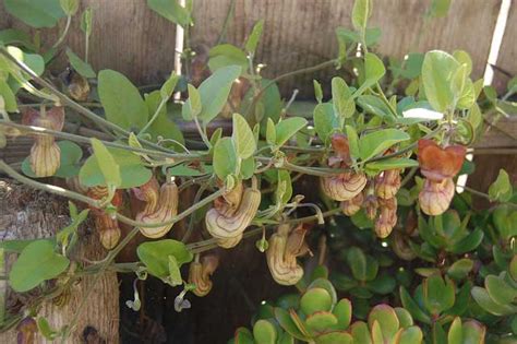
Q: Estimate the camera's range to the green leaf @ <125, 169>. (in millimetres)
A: 580
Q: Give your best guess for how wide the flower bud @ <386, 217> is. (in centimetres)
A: 0.9
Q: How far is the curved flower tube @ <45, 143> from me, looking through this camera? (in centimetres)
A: 60.1
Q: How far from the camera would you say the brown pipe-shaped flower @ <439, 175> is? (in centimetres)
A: 57.9
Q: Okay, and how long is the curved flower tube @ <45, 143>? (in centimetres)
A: 3.3
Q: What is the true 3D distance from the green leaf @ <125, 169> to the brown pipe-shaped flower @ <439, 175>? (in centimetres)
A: 14.4
